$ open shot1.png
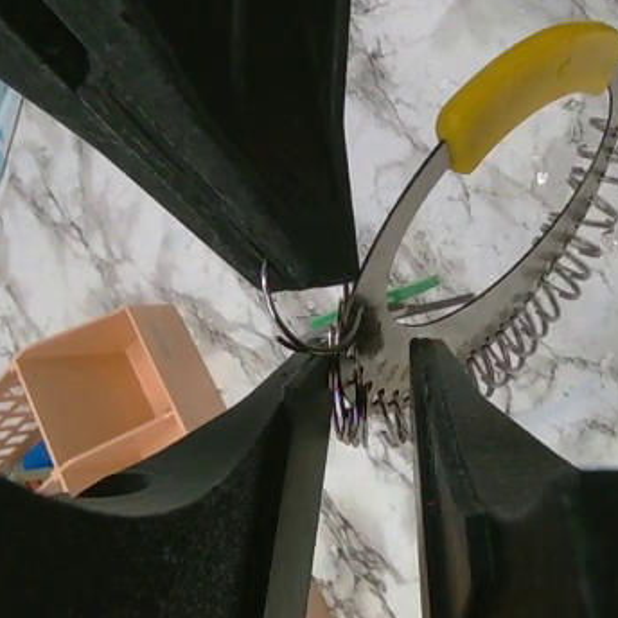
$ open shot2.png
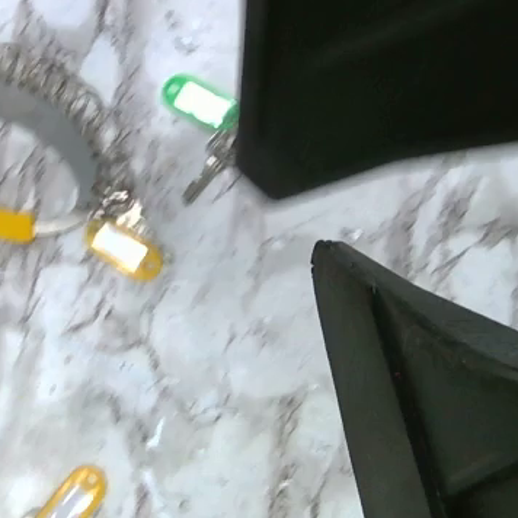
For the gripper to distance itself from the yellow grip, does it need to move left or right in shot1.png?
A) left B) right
A
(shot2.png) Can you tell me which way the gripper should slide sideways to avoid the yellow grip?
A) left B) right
B
